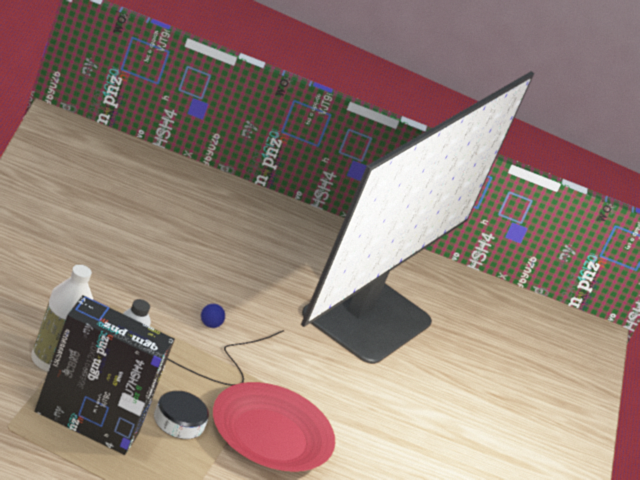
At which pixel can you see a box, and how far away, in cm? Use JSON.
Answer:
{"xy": [103, 374], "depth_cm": 359.5}

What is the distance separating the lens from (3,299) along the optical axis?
3873mm

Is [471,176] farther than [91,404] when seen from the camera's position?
Yes

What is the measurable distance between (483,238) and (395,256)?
0.339 m

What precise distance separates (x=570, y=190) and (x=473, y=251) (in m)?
0.231

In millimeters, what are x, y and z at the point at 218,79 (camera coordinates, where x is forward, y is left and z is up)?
(4281, 186, 295)

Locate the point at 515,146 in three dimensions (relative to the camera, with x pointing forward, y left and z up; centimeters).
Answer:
(661.3, -55.5, 26.5)

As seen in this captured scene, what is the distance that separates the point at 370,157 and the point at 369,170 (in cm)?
61.1

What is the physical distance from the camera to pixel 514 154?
6577 mm

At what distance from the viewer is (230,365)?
3.927 m

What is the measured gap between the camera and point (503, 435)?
4024mm

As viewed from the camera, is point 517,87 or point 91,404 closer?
point 91,404

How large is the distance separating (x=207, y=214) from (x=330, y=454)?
25.63 inches

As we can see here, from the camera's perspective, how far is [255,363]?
12.984ft

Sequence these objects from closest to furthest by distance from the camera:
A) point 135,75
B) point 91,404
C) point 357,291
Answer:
1. point 91,404
2. point 357,291
3. point 135,75

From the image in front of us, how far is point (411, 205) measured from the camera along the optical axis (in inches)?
156.72

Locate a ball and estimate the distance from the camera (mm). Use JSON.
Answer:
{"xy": [213, 315], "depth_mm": 3966}

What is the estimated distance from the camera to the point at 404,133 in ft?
14.016

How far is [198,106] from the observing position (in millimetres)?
4320
